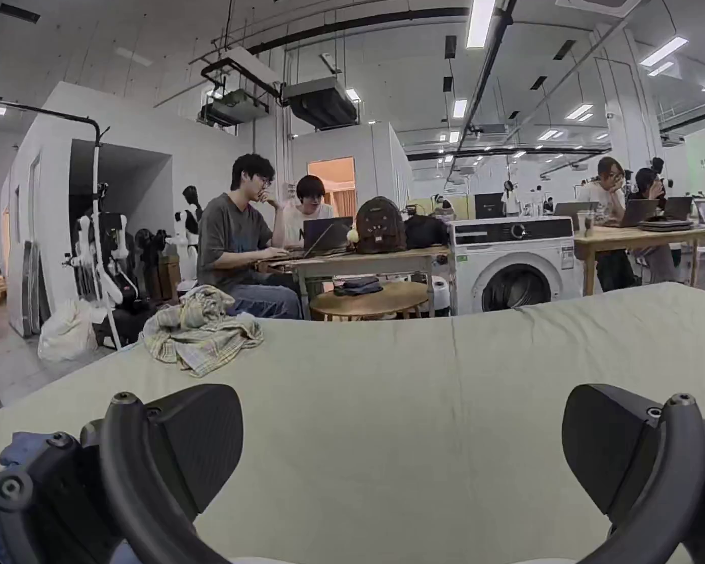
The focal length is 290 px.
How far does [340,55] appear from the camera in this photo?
17.401 ft

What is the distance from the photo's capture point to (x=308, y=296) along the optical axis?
6.018 ft

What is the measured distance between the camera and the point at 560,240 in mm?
1059

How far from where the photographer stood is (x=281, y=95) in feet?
15.327

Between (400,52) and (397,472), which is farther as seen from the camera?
(400,52)

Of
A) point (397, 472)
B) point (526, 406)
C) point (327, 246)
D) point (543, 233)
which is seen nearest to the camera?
point (397, 472)

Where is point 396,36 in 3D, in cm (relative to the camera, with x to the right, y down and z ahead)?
(75.5, -531.4, 466.5)

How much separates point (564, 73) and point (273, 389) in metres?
9.327

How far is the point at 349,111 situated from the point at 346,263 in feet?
17.165

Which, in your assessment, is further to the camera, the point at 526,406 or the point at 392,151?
the point at 392,151

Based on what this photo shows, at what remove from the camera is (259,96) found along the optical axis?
5.027m

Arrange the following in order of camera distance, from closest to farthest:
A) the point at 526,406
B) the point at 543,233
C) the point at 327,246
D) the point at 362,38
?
the point at 526,406 < the point at 543,233 < the point at 327,246 < the point at 362,38

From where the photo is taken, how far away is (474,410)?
409mm

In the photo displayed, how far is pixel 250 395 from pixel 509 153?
27.723 ft

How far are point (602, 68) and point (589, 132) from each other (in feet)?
8.252

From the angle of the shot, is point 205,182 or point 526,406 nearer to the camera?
point 526,406

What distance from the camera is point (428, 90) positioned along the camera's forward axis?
6434 millimetres

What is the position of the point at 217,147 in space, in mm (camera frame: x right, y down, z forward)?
(-2808, -2572, 5032)

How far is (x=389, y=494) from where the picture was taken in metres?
0.286

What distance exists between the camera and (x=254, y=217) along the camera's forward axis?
1.649 metres

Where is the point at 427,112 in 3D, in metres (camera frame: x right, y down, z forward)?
(2.027, -4.781, 6.980)

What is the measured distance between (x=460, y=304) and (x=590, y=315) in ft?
2.147

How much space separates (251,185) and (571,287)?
1.741 m
